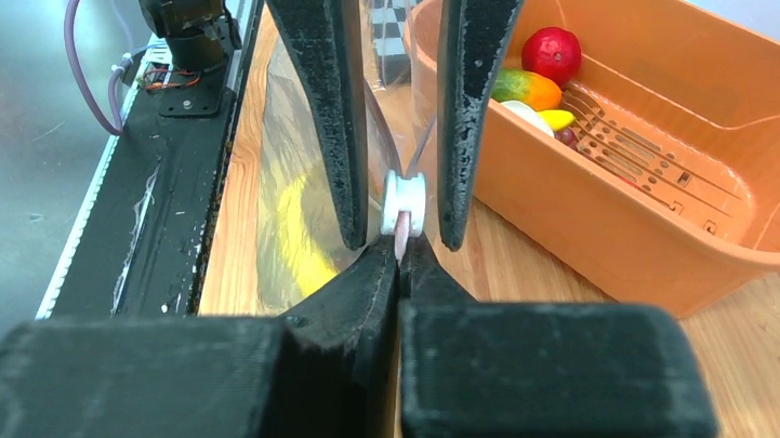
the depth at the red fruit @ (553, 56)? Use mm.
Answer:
542 mm
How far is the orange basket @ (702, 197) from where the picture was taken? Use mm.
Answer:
508 mm
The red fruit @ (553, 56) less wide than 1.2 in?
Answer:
no
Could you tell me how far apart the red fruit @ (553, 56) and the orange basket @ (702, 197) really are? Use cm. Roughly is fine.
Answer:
23 cm
